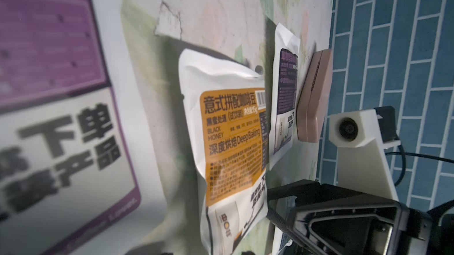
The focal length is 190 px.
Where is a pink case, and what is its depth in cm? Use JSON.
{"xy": [314, 97], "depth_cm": 28.5}
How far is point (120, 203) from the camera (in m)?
0.071
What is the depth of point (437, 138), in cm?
46.7
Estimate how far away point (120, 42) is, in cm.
6.6
